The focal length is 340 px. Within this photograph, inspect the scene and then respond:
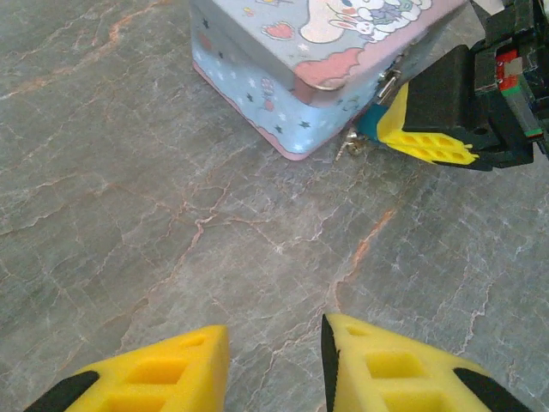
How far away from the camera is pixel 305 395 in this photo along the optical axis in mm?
184

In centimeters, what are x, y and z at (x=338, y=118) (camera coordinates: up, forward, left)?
(5.8, 22.1, -4.5)

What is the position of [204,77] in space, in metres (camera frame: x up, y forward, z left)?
(0.100, 0.260, 0.051)

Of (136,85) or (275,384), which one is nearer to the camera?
(275,384)

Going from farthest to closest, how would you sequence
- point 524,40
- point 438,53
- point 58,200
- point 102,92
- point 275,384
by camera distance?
point 438,53
point 102,92
point 58,200
point 275,384
point 524,40

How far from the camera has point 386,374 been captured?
72 millimetres

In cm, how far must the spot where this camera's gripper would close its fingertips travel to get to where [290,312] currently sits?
11.2

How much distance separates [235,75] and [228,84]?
0.02 metres

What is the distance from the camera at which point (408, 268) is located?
224 millimetres

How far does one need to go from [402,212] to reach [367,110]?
82 millimetres

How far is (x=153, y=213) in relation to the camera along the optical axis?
0.703ft

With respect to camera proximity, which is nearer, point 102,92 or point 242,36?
point 242,36

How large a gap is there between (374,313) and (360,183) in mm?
92

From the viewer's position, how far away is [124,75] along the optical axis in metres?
0.26

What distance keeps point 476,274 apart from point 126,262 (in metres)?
0.23

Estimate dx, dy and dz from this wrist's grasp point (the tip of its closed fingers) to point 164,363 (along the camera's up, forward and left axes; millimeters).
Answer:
(1, -22, 24)

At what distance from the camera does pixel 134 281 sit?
0.20 metres

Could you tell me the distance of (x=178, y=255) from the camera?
0.21m

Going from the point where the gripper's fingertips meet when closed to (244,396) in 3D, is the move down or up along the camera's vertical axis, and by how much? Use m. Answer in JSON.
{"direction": "down", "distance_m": 0.067}

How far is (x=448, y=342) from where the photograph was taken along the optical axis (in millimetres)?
207

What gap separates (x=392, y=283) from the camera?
8.57 inches

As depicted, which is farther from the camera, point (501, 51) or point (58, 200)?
point (58, 200)

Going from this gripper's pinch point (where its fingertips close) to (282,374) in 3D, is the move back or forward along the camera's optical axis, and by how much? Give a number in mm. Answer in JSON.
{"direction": "forward", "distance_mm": 93}

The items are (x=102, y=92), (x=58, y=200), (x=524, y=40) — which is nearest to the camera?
(x=524, y=40)

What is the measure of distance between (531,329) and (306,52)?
0.23 metres

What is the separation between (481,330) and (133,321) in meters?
0.21

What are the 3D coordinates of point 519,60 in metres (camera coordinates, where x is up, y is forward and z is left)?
(0.063, 0.145, -0.108)
